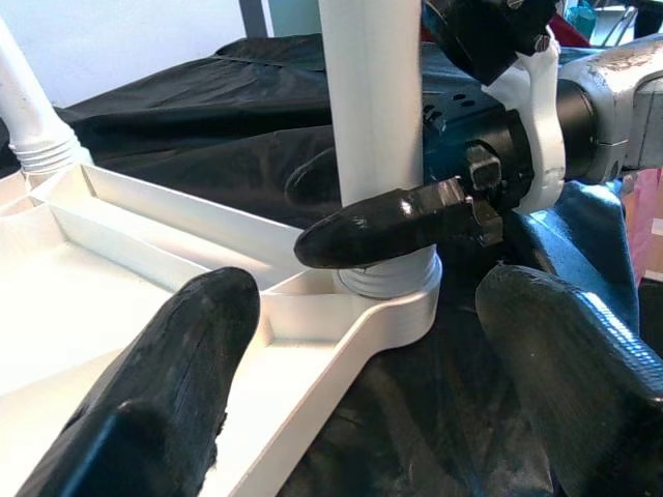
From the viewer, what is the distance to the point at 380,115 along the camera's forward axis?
0.517 ft

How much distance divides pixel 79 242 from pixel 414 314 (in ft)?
0.699

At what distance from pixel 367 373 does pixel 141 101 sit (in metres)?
0.487

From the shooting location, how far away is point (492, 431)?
0.517 feet

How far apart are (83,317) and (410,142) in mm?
184

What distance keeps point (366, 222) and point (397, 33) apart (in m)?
0.065

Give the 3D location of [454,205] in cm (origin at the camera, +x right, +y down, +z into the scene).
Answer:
(4.4, -1.8, 16.0)

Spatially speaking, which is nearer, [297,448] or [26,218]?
[297,448]

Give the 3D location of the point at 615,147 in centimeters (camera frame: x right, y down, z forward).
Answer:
(11.6, -4.4, 17.6)

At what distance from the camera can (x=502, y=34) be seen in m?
0.142

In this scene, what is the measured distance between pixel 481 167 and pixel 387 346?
8.6 cm

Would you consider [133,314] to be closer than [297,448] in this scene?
No

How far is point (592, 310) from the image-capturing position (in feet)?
0.230

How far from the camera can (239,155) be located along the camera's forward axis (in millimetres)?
339

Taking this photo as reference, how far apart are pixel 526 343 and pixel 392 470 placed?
0.297 ft

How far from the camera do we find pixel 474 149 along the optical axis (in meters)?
0.163

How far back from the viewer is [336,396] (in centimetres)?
16.6

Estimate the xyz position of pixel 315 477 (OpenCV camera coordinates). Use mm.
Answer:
(-7, 79, 149)

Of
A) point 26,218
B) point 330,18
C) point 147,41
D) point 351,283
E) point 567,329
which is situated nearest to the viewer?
point 567,329

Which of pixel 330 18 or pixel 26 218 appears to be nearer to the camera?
pixel 330 18

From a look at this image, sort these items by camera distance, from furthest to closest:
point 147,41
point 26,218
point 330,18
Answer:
point 147,41
point 26,218
point 330,18

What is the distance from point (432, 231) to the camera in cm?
16.1

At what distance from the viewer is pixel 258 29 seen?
802 mm
